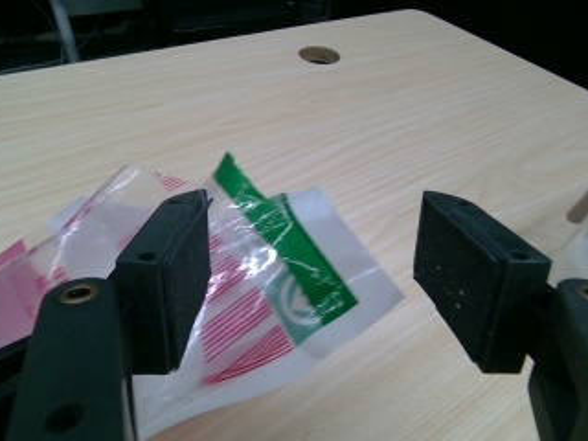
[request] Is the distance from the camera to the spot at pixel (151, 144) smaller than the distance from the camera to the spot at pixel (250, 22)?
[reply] Yep.
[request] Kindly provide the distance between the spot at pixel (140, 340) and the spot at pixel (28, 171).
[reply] 284 millimetres.
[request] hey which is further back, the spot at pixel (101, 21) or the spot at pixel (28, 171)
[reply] The spot at pixel (101, 21).
